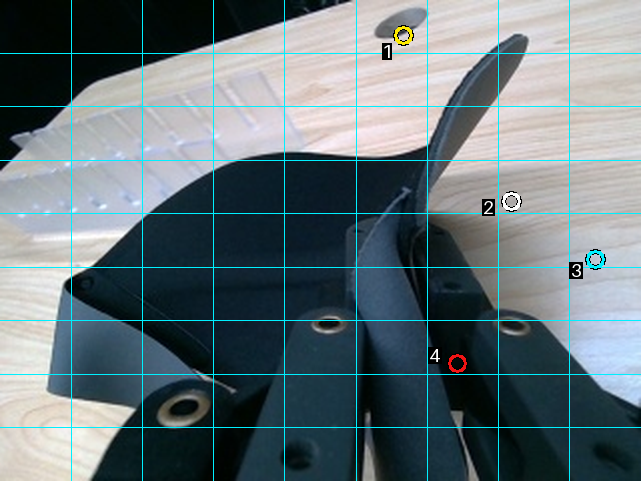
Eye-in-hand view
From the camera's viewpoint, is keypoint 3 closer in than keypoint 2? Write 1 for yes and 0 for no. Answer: 1
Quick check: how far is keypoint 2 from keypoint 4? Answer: Roughly 15.1cm
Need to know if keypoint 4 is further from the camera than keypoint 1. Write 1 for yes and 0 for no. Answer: 0
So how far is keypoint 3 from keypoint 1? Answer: Roughly 28.1cm
